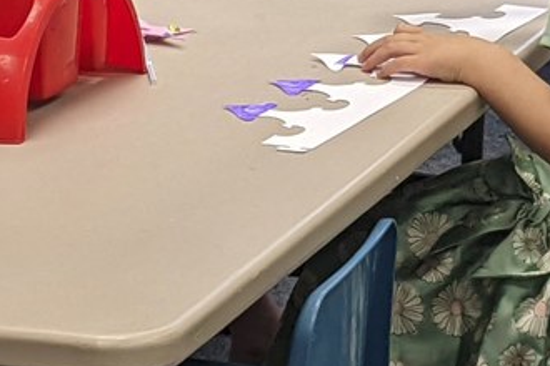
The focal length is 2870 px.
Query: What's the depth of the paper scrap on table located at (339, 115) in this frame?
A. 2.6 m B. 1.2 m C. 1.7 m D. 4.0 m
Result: A
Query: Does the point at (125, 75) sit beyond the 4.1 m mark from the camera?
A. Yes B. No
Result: B
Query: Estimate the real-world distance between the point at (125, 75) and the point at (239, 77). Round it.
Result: 0.1 m
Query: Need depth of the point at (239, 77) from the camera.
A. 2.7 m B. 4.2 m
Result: A
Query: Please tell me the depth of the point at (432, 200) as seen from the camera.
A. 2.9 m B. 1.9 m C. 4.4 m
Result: A
